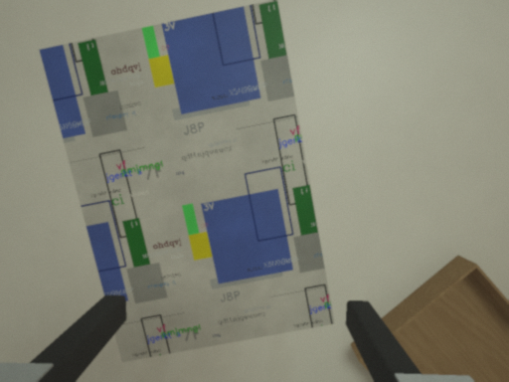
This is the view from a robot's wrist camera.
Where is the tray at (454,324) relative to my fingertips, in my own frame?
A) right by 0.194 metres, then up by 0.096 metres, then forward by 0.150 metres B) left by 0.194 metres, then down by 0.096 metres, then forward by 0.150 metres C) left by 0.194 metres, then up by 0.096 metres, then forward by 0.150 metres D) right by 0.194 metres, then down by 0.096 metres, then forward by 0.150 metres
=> D
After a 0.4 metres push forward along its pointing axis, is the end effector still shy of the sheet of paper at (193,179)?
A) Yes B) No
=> B
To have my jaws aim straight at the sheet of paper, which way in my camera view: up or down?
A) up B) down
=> A
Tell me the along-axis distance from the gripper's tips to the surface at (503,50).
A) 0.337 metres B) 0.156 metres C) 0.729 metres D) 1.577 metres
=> B
